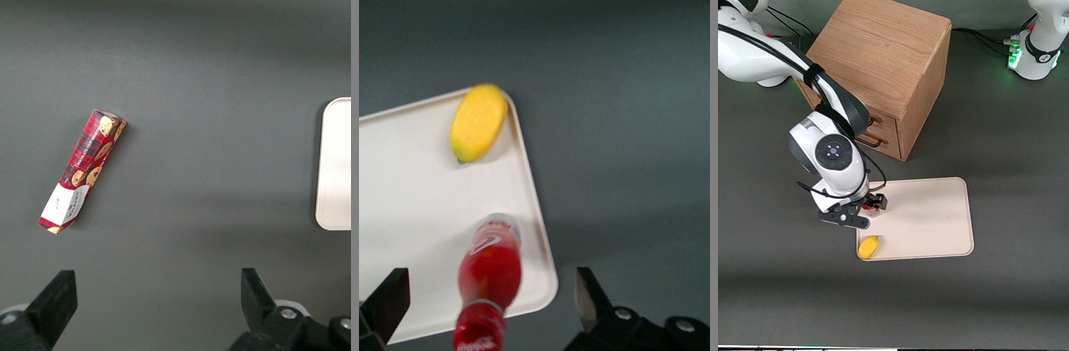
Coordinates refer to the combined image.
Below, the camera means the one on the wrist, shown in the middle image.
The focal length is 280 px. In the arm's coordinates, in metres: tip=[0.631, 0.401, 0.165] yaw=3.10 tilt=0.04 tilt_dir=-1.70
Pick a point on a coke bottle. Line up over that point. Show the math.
Coke bottle: at (489, 281)
Spot straight below the gripper: (493, 244)
Offset right in the image ≈ -0.001 m
Offset up in the image ≈ -0.013 m
Image right, in the arm's axes = (cos(yaw), sin(yaw)) = (cos(3.10), sin(3.10)) = (-0.999, 0.042)
Image up, in the arm's axes = (-sin(yaw), cos(yaw)) = (-0.042, -0.999)
Move = offset right * image right + offset up * image up = -0.001 * (-0.999, 0.042) + (-0.013) * (-0.042, -0.999) = (0.002, 0.013) m
Target = tip + move = (0.631, 0.401) + (0.002, 0.013) = (0.633, 0.414) m
Length of the move = sqrt(0.002^2 + 0.013^2) = 0.013 m
Already lined up (within 0.02 m)? 0.013 < 0.02, so yes
